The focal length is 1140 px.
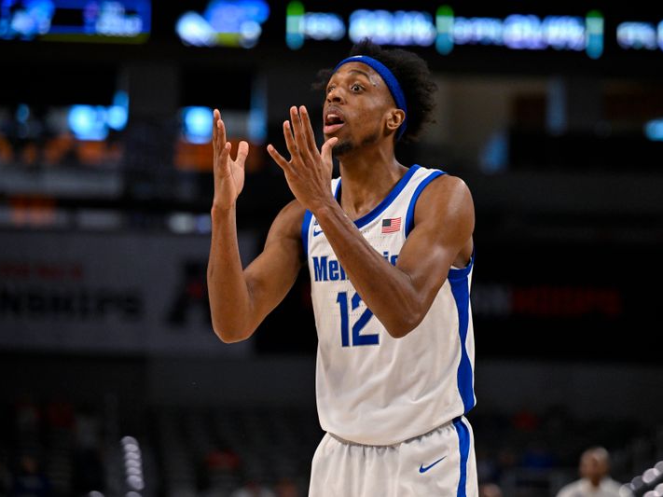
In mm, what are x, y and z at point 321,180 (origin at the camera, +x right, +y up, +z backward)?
(-30, 199, -3329)

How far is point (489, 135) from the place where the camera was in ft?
83.5

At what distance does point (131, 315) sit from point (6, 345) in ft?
6.13

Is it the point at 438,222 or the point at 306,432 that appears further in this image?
the point at 306,432

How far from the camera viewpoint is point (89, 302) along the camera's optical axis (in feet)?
56.3

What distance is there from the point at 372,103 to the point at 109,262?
13813mm

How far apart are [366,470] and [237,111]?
65.9 ft

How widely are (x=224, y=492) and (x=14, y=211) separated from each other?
5505mm

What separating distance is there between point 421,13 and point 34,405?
8.82 metres

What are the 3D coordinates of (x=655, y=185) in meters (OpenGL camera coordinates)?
(5.65, 1.11, -19.80)

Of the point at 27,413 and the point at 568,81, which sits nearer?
the point at 27,413

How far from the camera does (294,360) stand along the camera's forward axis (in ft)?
68.5

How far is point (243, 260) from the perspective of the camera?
16530 millimetres

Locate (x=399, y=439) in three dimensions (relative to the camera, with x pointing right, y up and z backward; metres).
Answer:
(0.21, -0.60, -3.57)

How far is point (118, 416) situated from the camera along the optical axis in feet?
62.0

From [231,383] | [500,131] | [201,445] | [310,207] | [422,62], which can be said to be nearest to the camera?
[310,207]

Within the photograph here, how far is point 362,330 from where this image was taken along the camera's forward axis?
12.1 ft

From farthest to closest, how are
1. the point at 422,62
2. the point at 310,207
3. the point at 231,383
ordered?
1. the point at 231,383
2. the point at 422,62
3. the point at 310,207

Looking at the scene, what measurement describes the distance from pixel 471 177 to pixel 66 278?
22.6ft

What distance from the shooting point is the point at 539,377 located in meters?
20.5

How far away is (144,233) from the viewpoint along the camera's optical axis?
17155mm

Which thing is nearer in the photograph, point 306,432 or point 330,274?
point 330,274

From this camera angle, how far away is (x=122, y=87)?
21.2m
